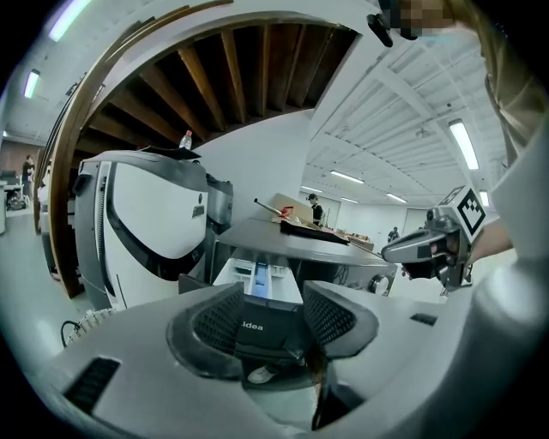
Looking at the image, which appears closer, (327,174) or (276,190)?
(276,190)

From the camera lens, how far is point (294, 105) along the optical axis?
1.380 meters

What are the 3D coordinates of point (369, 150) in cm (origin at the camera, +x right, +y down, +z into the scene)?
(194.7, -142.7, 214.1)

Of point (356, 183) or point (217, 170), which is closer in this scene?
point (217, 170)

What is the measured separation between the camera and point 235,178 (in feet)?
5.081

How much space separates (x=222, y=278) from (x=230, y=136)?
5.659 feet

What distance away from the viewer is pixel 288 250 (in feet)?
1.031

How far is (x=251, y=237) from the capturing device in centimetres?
36.2

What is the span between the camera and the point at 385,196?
4042 mm

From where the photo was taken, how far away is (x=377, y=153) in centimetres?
210.3

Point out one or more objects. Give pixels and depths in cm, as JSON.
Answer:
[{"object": "drawer", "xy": [257, 276], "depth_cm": 27.5}]

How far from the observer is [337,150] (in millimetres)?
2475

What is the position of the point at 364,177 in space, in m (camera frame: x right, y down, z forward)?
(2.696, -1.271, 3.325)

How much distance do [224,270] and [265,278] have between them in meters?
0.091

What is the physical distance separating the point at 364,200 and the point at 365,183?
3.688ft

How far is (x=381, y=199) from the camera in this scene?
4.328m

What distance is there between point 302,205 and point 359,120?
64.25 inches

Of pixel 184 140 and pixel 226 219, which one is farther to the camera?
pixel 226 219
